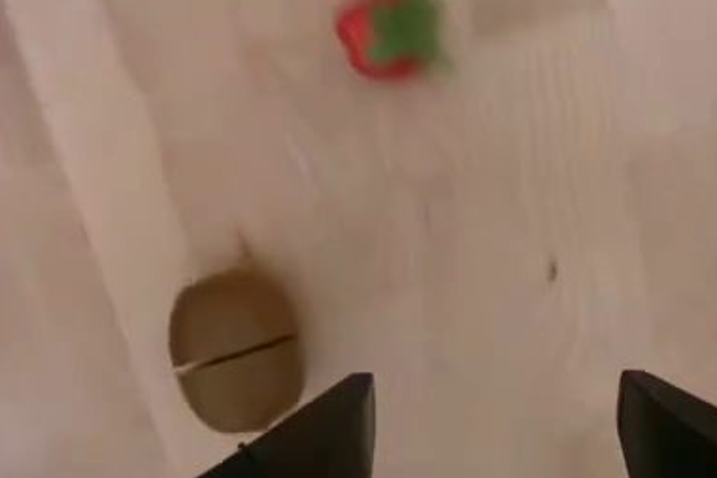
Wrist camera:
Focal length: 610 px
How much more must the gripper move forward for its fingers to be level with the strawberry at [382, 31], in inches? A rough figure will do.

5

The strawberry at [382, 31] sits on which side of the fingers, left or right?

left

